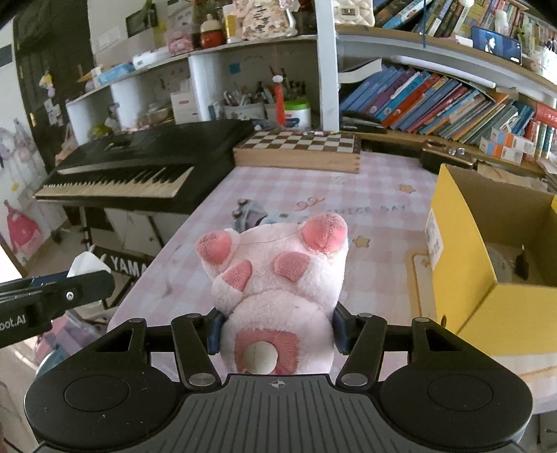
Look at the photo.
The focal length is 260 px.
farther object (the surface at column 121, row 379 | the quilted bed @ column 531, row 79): Not in this picture
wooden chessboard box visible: Y
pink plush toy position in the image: column 279, row 279
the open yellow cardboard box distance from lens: 20.7 cm
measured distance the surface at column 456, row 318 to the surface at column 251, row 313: 20.6 cm
